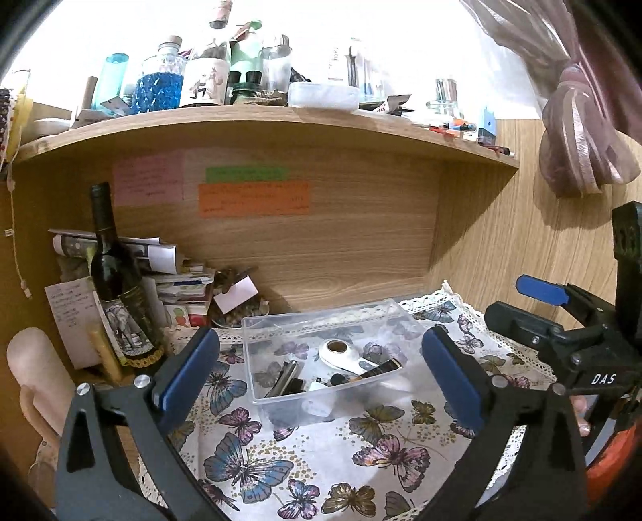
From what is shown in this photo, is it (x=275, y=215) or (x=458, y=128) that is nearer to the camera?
(x=458, y=128)

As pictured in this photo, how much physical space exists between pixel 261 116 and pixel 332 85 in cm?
6.9

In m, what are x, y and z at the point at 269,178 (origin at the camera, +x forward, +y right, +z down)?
(0.413, -0.092, -0.142)

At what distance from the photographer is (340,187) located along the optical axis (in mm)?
461

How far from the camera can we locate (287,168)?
0.417m

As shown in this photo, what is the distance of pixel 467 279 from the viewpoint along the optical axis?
1.547ft

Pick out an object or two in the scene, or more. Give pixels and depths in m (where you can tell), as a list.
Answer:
- clear plastic box (257, 353)
- metal clip (285, 379): 0.313 m
- dark stem (384, 367)
- shelf (281, 120): 0.197 m
- pale candle (36, 373)
- butterfly cloth (305, 453): 0.214 m

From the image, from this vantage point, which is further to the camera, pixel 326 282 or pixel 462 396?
pixel 326 282

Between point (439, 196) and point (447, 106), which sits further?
point (439, 196)

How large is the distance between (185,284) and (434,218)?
548 millimetres

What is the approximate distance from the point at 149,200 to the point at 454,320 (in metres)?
0.654

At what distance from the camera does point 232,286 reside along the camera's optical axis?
386 millimetres

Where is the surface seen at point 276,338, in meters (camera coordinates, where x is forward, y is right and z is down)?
(0.410, -0.077, 0.139)

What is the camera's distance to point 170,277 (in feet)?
1.057

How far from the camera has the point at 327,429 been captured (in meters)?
0.248

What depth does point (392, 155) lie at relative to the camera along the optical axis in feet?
1.532

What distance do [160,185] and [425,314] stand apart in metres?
0.584

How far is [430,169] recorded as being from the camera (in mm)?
505
